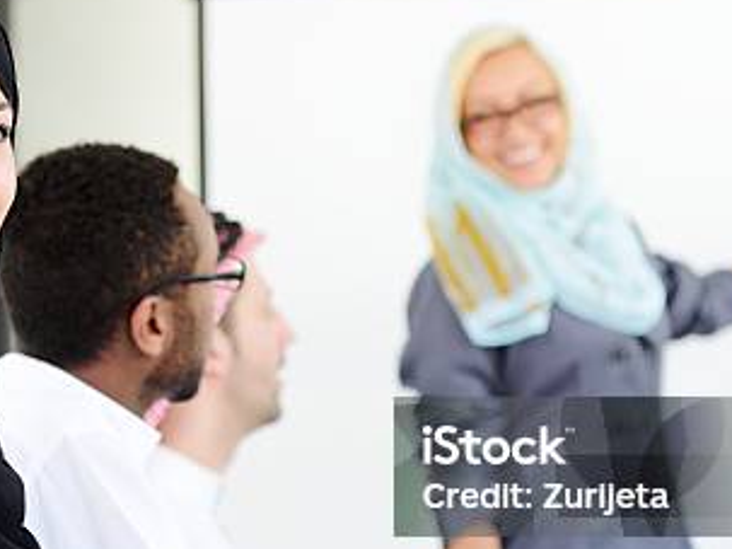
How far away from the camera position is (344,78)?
4.28m

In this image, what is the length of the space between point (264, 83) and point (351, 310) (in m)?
0.49

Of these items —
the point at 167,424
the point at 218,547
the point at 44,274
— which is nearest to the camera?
the point at 44,274

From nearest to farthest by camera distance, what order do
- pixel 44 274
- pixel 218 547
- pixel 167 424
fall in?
pixel 44 274, pixel 218 547, pixel 167 424

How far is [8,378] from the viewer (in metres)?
2.56

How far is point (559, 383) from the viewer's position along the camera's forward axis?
13.7 feet

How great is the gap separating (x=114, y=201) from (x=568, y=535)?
5.60 ft

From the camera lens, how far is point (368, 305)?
4.23 m

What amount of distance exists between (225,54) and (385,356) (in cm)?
70

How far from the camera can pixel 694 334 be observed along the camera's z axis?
4.20 metres

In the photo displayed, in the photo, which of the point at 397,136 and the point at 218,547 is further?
the point at 397,136

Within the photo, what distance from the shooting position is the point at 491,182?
4.25 meters

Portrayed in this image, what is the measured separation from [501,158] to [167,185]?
1.64m

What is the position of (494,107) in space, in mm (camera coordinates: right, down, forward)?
(253, -330, 4269)

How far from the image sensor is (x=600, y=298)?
4.21m

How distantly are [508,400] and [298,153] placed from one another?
64 cm

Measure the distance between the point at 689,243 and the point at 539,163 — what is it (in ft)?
1.09

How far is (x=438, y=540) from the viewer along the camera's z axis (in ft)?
13.7

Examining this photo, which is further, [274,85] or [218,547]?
[274,85]

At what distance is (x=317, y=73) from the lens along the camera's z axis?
4.29 m

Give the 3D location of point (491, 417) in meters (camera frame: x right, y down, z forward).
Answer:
(0.24, 0.28, 4.20)

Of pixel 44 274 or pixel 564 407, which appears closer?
pixel 44 274

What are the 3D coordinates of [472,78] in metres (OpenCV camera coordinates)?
(0.21, -0.39, 4.26)
